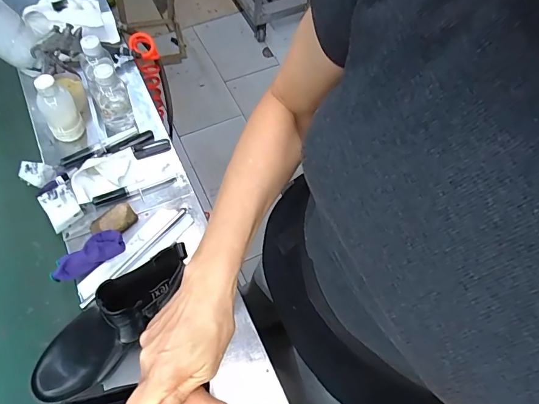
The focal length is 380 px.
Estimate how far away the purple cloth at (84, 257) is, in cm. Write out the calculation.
Endpoints: (52, 278), (122, 234)
Physical size ≈ 12.6 cm
Size in the image = √((122 − 52)² + (278 − 234)²) = 83 px
Distance = focal length × physical size ÷ size in the image = 380 × 12.6 ÷ 83 = 57.7 cm
